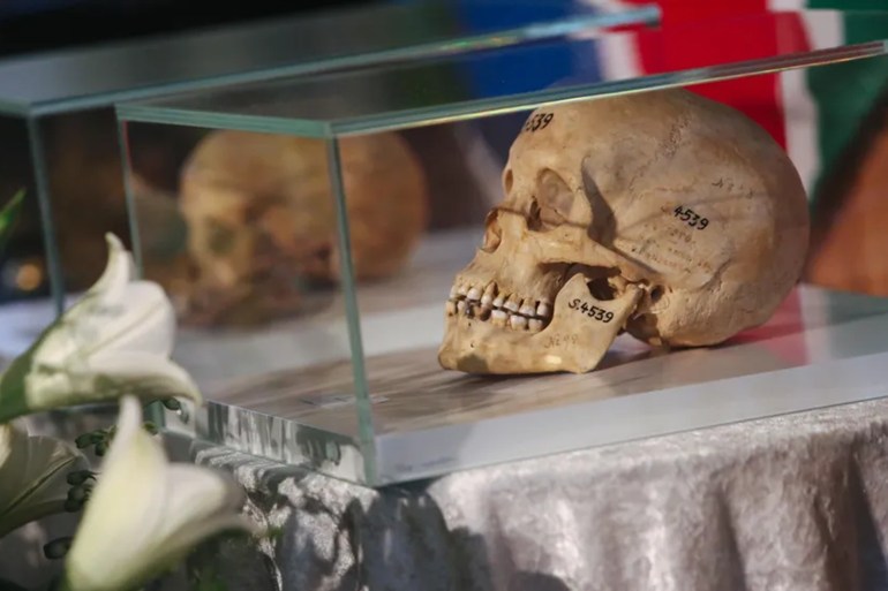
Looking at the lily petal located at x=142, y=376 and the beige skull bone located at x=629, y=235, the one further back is the beige skull bone.
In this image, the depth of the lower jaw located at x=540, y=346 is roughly 1.24 metres.
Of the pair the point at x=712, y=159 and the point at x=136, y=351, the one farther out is the point at x=712, y=159.
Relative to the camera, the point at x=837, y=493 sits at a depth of 1.20 metres.
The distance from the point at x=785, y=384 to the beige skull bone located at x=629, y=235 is 0.11 metres.
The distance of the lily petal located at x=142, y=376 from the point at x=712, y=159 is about 0.33 metres.
